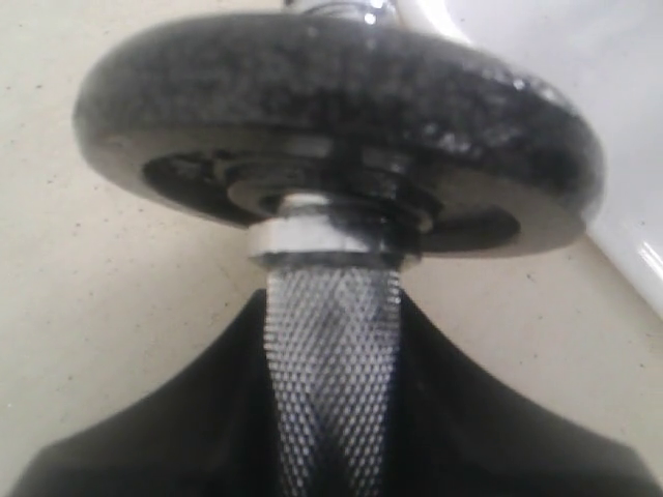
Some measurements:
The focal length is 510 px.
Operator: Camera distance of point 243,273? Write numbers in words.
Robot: one hundred fifty-two millimetres
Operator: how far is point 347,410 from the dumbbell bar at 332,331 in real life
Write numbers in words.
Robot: thirteen millimetres
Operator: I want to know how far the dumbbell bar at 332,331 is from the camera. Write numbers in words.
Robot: eighty-two millimetres
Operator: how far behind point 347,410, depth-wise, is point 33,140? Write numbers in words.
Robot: seventy-seven millimetres
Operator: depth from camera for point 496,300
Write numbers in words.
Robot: one hundred fifty-eight millimetres
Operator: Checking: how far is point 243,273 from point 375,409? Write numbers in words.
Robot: seventy-eight millimetres
